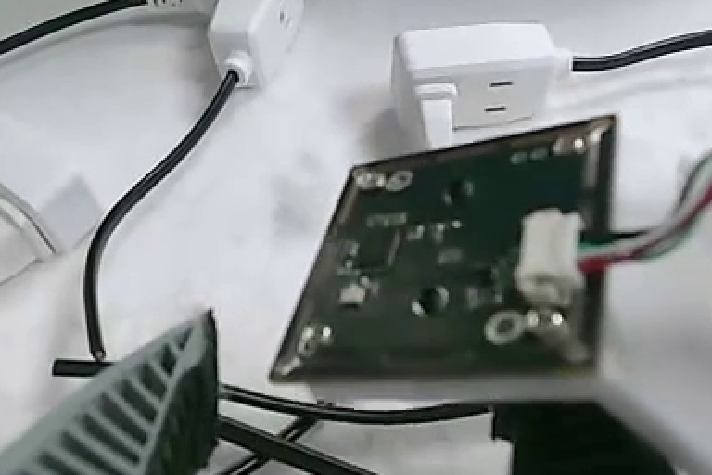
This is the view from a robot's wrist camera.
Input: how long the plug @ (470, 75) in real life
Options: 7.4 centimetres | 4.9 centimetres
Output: 4.9 centimetres
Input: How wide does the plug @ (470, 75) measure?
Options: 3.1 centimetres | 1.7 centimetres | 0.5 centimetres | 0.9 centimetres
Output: 3.1 centimetres
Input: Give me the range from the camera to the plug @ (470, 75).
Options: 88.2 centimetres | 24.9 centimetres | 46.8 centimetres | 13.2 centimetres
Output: 24.9 centimetres
